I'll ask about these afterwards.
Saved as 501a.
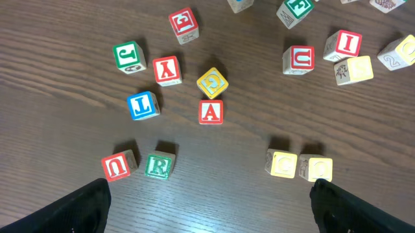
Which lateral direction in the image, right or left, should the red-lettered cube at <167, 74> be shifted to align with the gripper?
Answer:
right
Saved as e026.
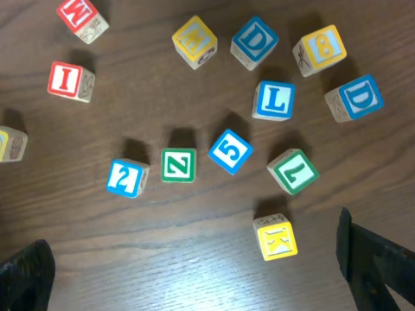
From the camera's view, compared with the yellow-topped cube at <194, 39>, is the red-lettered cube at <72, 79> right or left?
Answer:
left
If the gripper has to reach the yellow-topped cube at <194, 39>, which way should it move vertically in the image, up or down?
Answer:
up
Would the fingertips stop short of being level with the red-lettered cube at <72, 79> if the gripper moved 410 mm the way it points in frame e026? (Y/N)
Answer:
N
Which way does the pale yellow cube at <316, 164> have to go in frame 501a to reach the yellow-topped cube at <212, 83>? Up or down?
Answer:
up
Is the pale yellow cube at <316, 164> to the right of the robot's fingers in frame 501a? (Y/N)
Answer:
Y
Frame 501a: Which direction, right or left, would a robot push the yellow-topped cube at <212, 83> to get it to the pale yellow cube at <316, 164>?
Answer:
right
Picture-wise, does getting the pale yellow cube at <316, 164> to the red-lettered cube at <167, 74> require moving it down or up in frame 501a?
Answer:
up
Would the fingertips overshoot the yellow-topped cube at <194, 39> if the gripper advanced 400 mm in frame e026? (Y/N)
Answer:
Y
